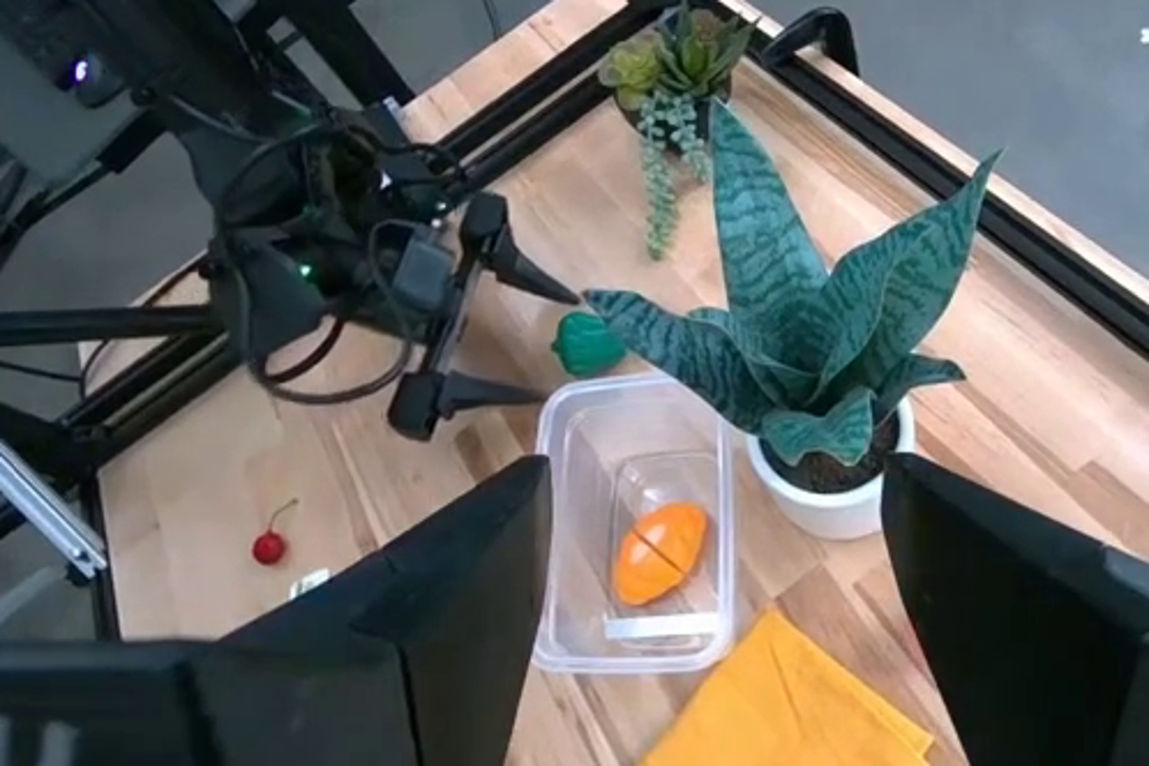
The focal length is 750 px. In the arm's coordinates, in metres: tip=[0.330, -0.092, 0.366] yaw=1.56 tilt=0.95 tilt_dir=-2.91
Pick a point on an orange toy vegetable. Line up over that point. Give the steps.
Orange toy vegetable: pixel (665, 538)
Going straight down, the gripper lands at: (891, 727)
Gap right in the image ≈ -0.120 m
Gap up in the image ≈ 0.111 m
Image right, in the arm's axes = (cos(yaw), sin(yaw)) = (cos(1.56), sin(1.56)) = (0.011, 1.000)
Image up, in the arm's axes = (-sin(yaw), cos(yaw)) = (-1.000, 0.011)
Move = gap right × image right + gap up × image up = -0.120 × (0.011, 1.000) + 0.111 × (-1.000, 0.011) = (-0.112, -0.119) m
Target = tip + move = (0.330, -0.092) + (-0.112, -0.119) = (0.218, -0.211) m
Length of the move = √((-0.112)² + (-0.119)²) = 0.163 m
Lined up to begin with (within 0.02 m)? 0.163 ≥ 0.02, so no
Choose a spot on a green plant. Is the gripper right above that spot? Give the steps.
Green plant: pixel (850, 319)
Going straight down, the gripper lands at: (891, 727)
Gap right in the image ≈ 0.016 m (measured in the arm's xy plane; from this camera angle, the point appears left of the landing spot)
Gap up in the image ≈ 0.148 m
Image right, in the arm's axes = (cos(yaw), sin(yaw)) = (cos(1.56), sin(1.56)) = (0.011, 1.000)
Image up, in the arm's axes = (-sin(yaw), cos(yaw)) = (-1.000, 0.011)
Move = gap right × image right + gap up × image up = 0.016 × (0.011, 1.000) + 0.148 × (-1.000, 0.011) = (-0.148, 0.018) m
Target = tip + move = (0.330, -0.092) + (-0.148, 0.018) = (0.182, -0.074) m
Length of the move = √((-0.148)² + 0.018²) = 0.149 m
Lined up (within 0.02 m)? 0.149 ≥ 0.02, so no
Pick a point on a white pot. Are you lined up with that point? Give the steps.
White pot: pixel (834, 515)
Going straight down, the gripper lands at: (891, 727)
Gap right in the image ≈ -0.012 m
Gap up in the image ≈ 0.106 m
Image right, in the arm's axes = (cos(yaw), sin(yaw)) = (cos(1.56), sin(1.56)) = (0.011, 1.000)
Image up, in the arm's axes = (-sin(yaw), cos(yaw)) = (-1.000, 0.011)
Move = gap right × image right + gap up × image up = -0.012 × (0.011, 1.000) + 0.106 × (-1.000, 0.011) = (-0.106, -0.011) m
Target = tip + move = (0.330, -0.092) + (-0.106, -0.011) = (0.224, -0.103) m
Length of the move = √((-0.106)² + (-0.011)²) = 0.107 m
Lined up (within 0.02 m)? 0.107 ≥ 0.02, so no
